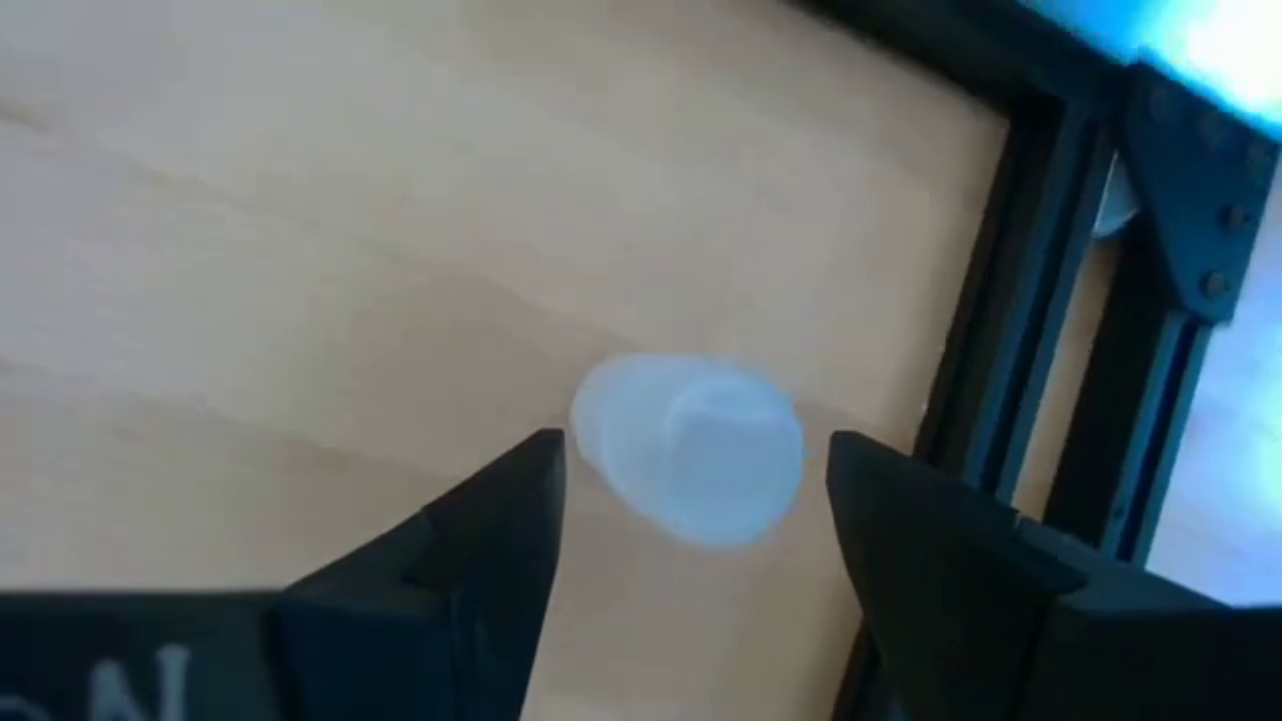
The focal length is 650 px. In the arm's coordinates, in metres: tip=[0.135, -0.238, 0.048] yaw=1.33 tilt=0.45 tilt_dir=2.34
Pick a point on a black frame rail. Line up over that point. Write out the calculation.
Black frame rail: pixel (1102, 117)
Going straight down, the gripper lands at: (702, 472)
Gap right in the image ≈ 0.138 m
Gap up in the image ≈ 0.091 m
Image right, in the arm's axes = (cos(yaw), sin(yaw)) = (cos(1.33), sin(1.33)) = (0.238, 0.971)
Image up, in the arm's axes = (-sin(yaw), cos(yaw)) = (-0.971, 0.238)
Move = gap right * image right + gap up * image up = 0.138 * (0.238, 0.971) + 0.091 * (-0.971, 0.238) = (-0.056, 0.156) m
Target = tip + move = (0.135, -0.238) + (-0.056, 0.156) = (0.079, -0.082) m
Distance to move = sqrt((-0.056)^2 + 0.156^2) = 0.166 m
Lined up to begin with (within 0.02 m)? 0.166 >= 0.02, so no
